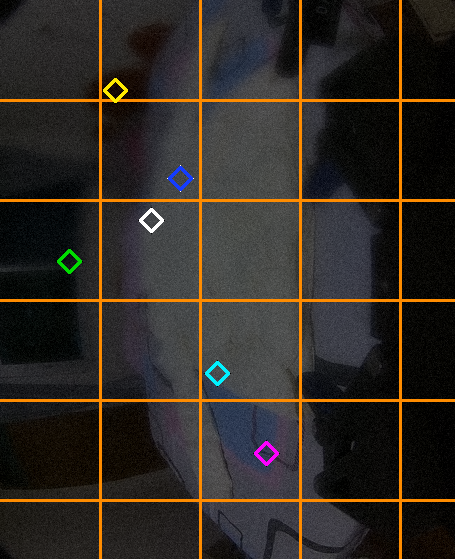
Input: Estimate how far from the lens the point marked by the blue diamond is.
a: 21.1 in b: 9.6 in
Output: a
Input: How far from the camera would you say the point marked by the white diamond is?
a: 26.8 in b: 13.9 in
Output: a
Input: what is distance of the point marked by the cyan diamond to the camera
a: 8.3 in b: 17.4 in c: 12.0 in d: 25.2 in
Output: b
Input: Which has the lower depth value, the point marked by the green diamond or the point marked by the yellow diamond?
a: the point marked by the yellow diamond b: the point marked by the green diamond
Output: a
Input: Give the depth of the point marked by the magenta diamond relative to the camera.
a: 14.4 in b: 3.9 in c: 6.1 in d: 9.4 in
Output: a
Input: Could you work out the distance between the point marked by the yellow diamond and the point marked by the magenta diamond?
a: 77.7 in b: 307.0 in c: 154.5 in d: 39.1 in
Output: a
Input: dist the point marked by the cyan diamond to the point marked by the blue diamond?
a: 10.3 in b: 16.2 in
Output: b
